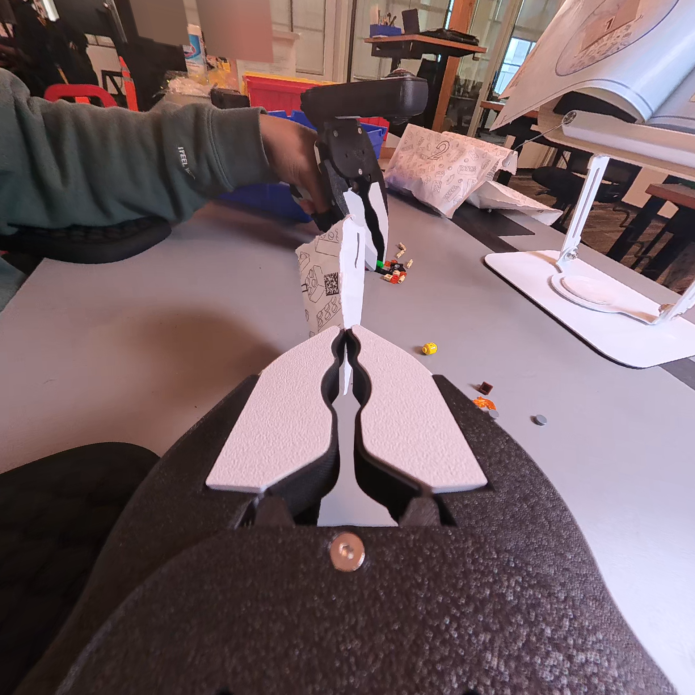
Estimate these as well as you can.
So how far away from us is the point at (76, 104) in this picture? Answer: 29.0 centimetres
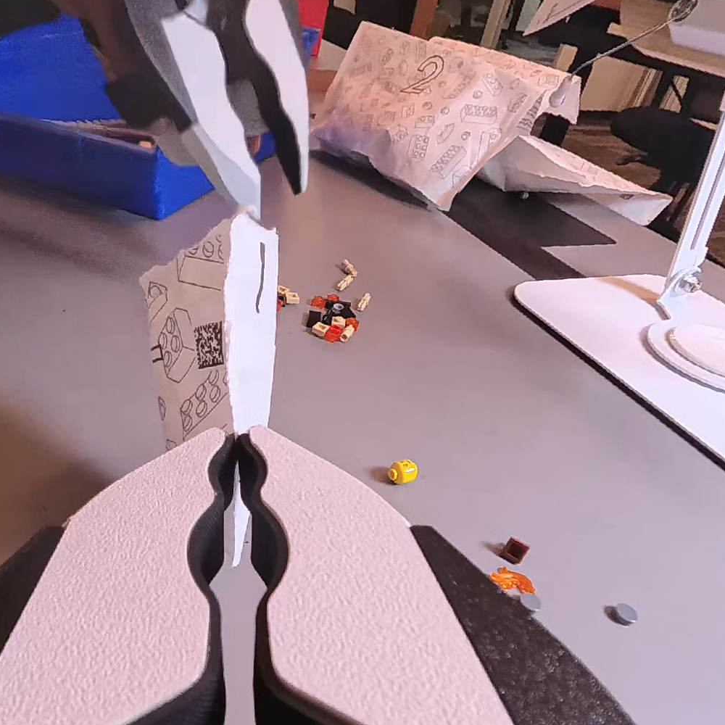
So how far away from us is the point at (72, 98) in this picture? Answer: 57.6 centimetres
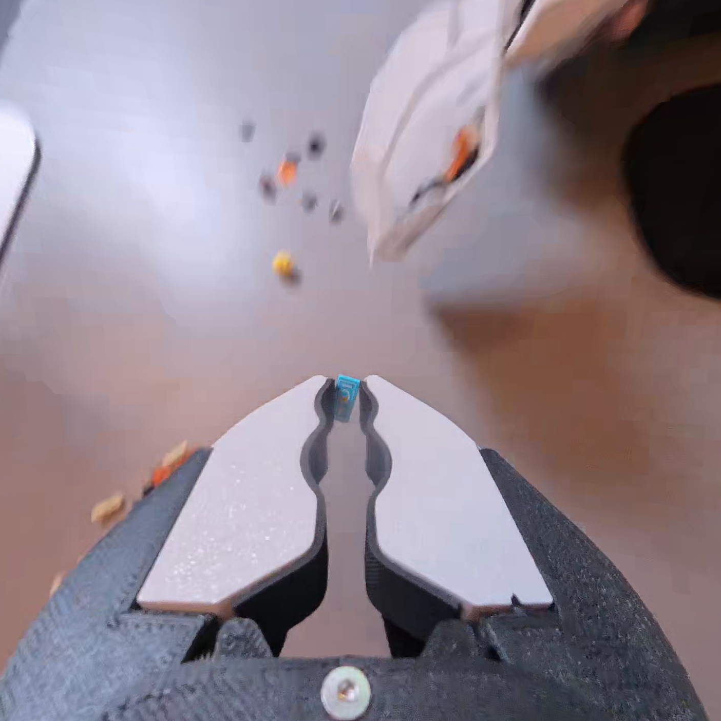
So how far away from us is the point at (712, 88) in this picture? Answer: 26.2 centimetres
